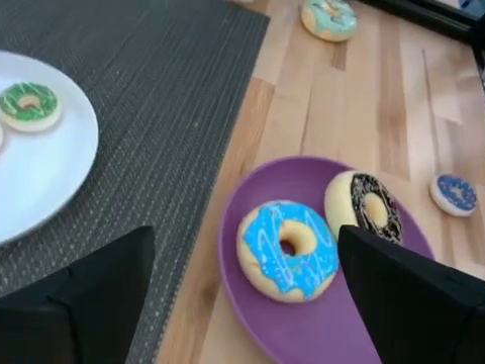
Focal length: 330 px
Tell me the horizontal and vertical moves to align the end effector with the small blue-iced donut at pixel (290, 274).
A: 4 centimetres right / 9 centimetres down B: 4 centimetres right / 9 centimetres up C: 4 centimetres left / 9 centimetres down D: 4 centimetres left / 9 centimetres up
A
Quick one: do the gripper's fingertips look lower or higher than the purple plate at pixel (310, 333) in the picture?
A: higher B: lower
A
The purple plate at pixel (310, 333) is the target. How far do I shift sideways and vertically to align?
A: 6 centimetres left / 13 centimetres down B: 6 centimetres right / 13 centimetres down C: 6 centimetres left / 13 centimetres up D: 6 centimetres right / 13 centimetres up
B
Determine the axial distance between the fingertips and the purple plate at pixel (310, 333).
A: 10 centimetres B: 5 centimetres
A
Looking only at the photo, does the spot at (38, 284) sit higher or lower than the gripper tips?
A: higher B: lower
B
